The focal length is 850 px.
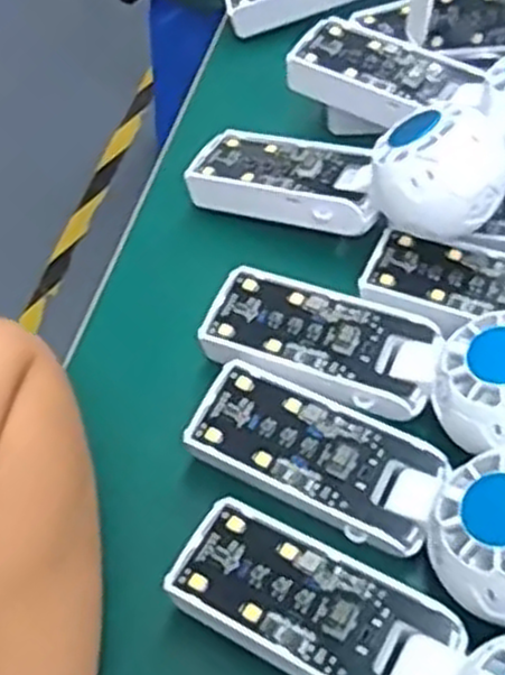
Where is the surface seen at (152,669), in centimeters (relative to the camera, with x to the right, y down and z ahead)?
(-4.0, 13.2, 34.6)

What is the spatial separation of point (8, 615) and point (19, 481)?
0.149ft

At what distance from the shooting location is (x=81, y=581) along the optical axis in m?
0.313

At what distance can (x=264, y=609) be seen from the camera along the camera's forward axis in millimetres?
325

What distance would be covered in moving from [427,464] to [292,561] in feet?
0.225

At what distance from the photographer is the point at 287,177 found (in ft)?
1.458

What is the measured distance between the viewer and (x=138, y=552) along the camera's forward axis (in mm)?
370

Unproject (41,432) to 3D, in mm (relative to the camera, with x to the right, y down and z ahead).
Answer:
(-80, 35, 322)

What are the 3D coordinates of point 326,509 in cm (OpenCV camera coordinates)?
(3.1, 7.1, 35.4)

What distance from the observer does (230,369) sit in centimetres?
38.7

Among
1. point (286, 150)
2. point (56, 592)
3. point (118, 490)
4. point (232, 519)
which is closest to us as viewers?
point (56, 592)

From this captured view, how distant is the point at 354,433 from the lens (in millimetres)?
365

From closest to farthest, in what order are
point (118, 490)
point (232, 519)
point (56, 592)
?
1. point (56, 592)
2. point (232, 519)
3. point (118, 490)

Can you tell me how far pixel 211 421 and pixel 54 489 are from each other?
0.275ft

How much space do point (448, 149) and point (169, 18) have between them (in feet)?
2.681

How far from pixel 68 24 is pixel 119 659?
168.1cm

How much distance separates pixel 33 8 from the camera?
5.764 ft

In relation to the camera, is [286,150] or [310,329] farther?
[286,150]

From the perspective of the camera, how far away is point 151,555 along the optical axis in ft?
1.211

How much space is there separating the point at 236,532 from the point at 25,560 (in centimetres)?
8.7

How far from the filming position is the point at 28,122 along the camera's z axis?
6.017ft

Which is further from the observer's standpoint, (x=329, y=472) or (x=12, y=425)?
(x=329, y=472)

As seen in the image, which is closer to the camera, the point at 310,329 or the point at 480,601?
the point at 480,601
